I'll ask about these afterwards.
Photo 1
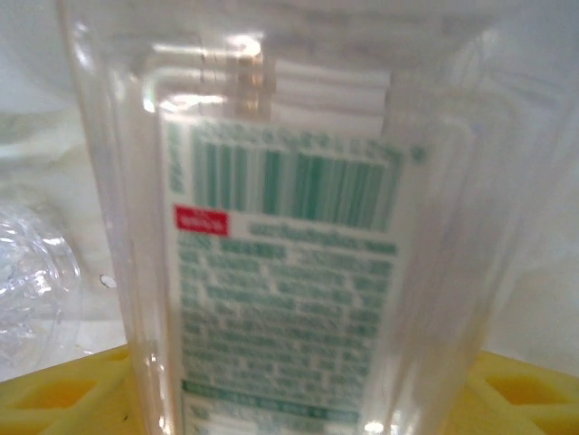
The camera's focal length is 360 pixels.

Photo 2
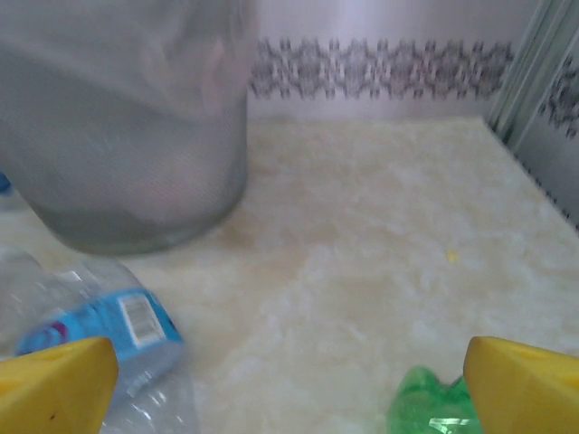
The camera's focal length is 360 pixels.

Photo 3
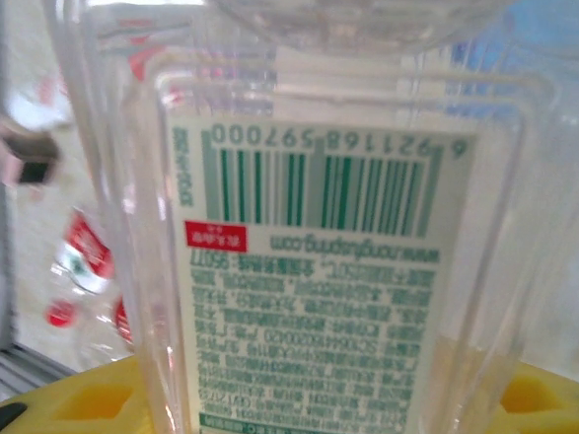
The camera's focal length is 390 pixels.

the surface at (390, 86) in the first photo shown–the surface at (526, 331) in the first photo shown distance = 89 millimetres
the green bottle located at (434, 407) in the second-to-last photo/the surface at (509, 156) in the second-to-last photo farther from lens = the surface at (509, 156) in the second-to-last photo
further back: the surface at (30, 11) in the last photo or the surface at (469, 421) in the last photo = the surface at (30, 11) in the last photo
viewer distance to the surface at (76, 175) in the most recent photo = 506 millimetres
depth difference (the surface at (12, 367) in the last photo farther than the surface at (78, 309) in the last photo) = 131 millimetres
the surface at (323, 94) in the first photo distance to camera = 82 millimetres
